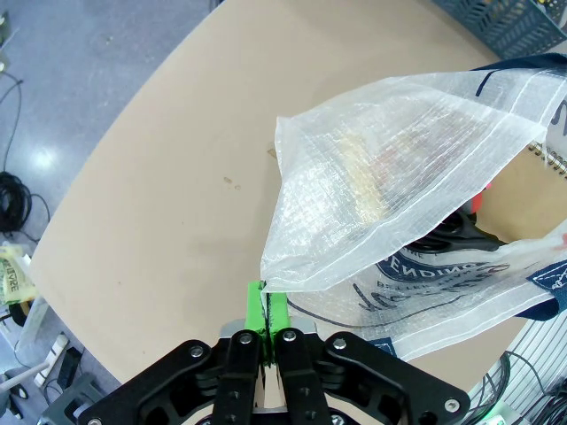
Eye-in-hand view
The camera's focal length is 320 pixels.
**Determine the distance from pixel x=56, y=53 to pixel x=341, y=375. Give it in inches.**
Roughly 79.7 inches.

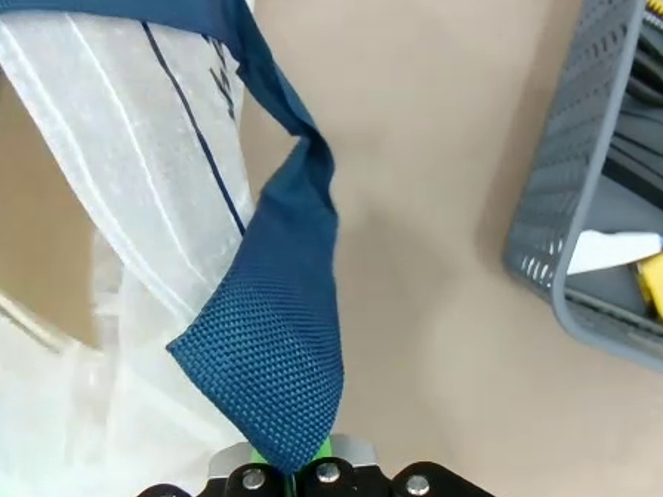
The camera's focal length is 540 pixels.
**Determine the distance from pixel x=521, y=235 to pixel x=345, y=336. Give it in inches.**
Roughly 5.2 inches.

